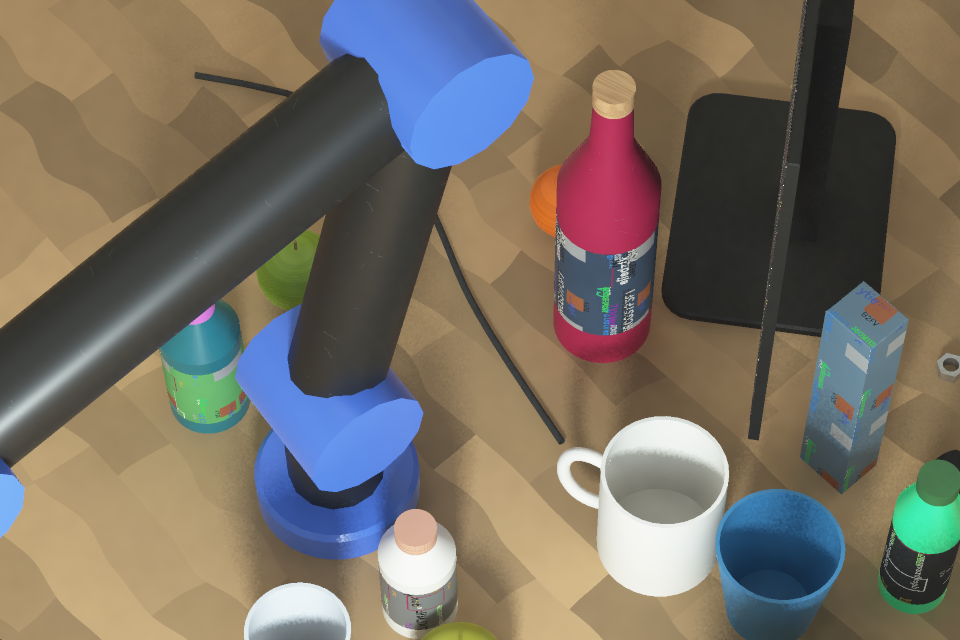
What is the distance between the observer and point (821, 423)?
2050 millimetres

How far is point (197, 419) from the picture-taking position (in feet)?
6.931

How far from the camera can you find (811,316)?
7.120 feet

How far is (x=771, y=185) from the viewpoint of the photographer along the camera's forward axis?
2238 mm

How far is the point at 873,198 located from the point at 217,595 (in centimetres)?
61.5

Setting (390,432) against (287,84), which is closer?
(390,432)

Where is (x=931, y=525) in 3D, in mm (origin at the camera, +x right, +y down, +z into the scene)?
(314, 143, 1941)

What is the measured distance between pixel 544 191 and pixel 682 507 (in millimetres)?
280

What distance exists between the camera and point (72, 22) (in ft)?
7.699

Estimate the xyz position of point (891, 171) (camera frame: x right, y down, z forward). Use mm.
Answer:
(331, -120, 2245)

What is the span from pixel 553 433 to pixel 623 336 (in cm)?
9.2

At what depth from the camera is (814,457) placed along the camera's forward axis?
209.3 cm

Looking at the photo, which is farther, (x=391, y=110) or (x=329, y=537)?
(x=329, y=537)

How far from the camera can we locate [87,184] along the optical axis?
7.403 feet

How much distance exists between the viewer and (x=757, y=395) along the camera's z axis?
1.948 m

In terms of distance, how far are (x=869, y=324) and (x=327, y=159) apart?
0.437 meters

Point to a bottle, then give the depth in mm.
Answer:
[922, 540], 1950 mm

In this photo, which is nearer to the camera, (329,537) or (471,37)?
(471,37)
